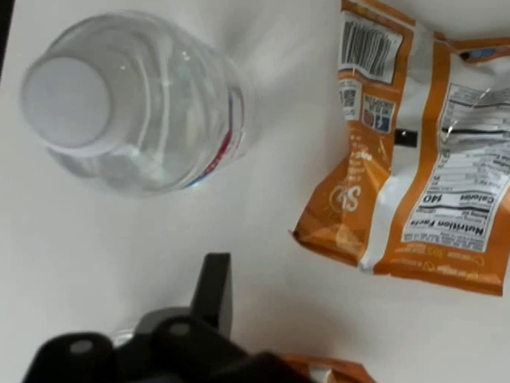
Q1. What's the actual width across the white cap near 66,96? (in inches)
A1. 0.9 in

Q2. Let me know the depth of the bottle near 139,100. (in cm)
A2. 14.7 cm

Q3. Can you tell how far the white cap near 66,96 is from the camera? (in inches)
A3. 5.4 in

